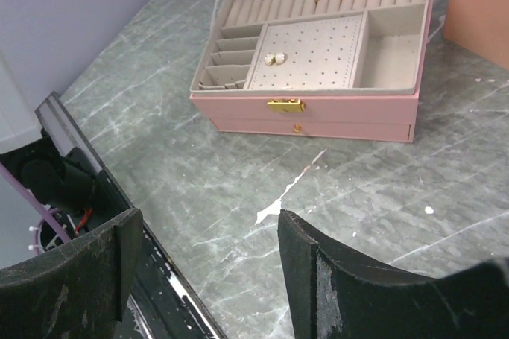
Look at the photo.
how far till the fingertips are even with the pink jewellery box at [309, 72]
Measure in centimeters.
20.2 cm
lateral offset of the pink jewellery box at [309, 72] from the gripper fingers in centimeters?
9.1 cm right
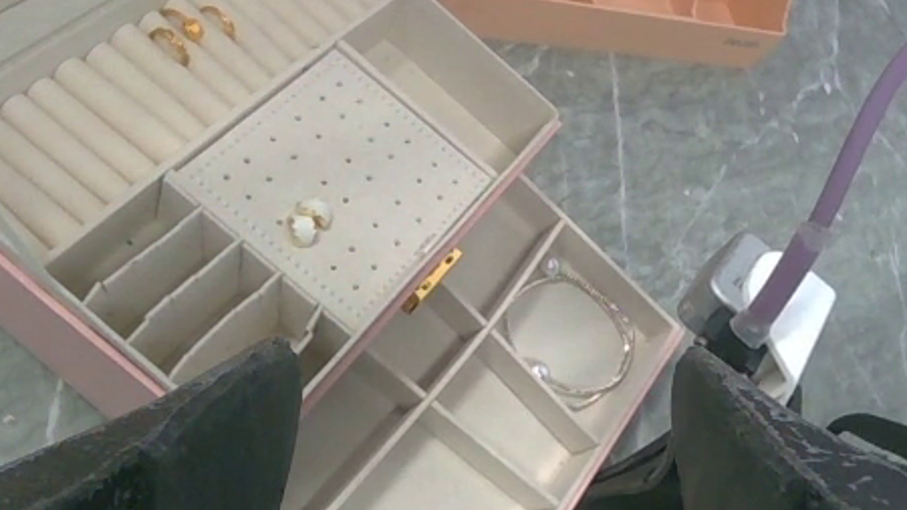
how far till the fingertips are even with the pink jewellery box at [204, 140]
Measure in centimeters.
17.4 cm
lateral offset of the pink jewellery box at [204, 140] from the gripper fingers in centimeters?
12.2 cm left
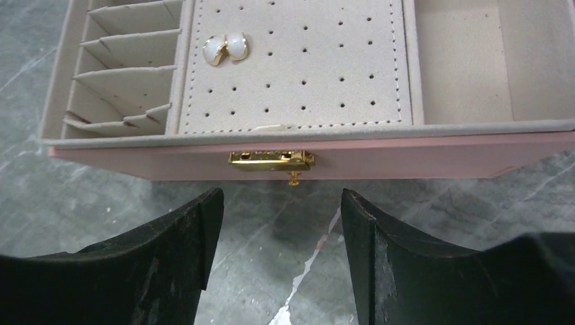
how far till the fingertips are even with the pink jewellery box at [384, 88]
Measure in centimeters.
1.8 cm
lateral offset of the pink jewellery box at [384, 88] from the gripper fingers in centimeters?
4.3 cm right
